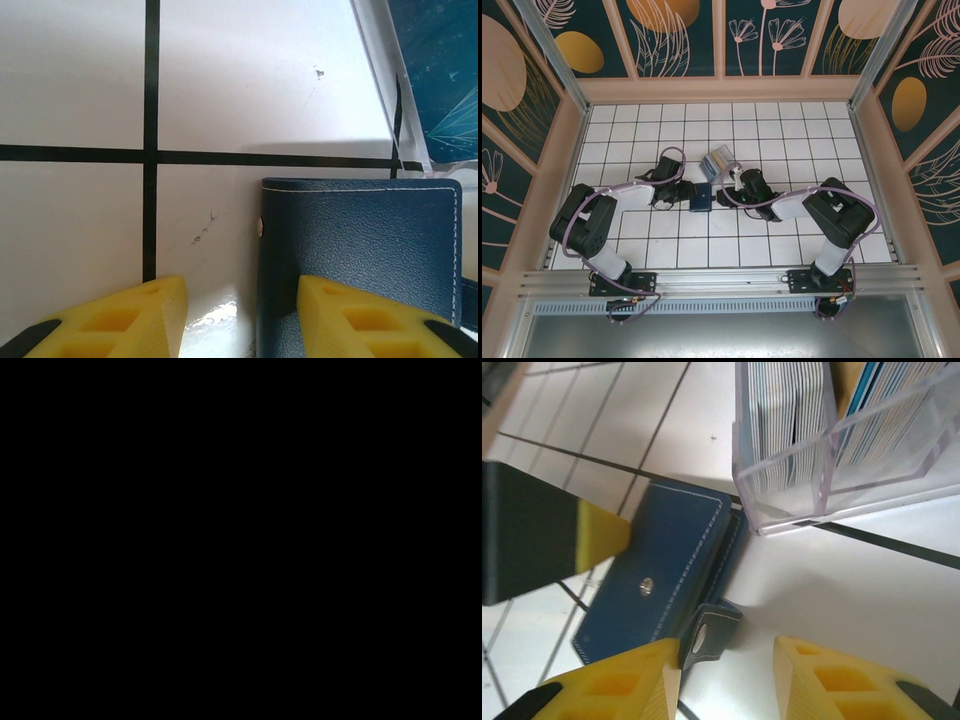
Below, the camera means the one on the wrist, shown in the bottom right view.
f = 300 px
* **camera depth of the spot at pixel (687, 441):** 7.3 in.
* **closer to viewer the credit cards seen at (792, 414) vs the holder seen at (661, 563):** The credit cards.
* **which nearer the spot at pixel (521, 538) vs the spot at pixel (958, 474):** The spot at pixel (958, 474).
* **depth to the spot at pixel (808, 501):** 5.0 in.
